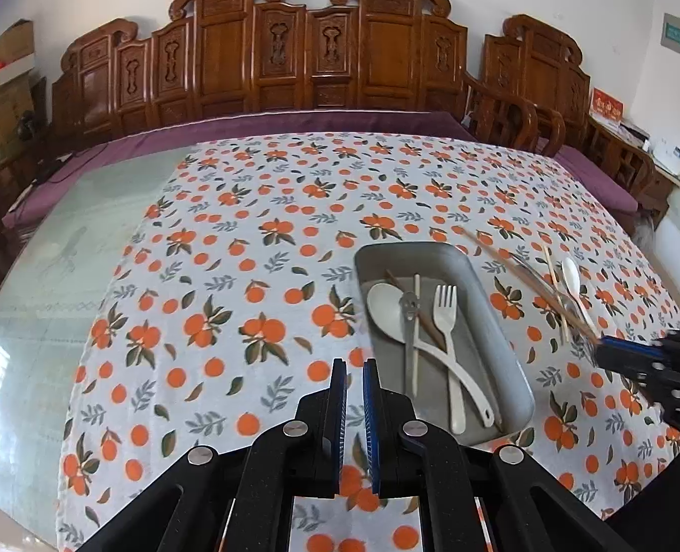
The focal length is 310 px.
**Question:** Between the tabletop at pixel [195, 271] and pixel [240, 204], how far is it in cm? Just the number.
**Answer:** 14.9

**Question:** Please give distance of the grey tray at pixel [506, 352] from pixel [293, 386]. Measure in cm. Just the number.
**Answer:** 19.3

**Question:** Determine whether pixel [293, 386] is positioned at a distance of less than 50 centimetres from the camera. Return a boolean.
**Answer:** true

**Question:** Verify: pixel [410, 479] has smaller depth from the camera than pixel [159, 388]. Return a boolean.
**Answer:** true

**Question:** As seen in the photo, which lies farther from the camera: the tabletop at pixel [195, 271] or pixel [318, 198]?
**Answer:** pixel [318, 198]

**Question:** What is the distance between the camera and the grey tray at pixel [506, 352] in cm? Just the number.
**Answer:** 23.8

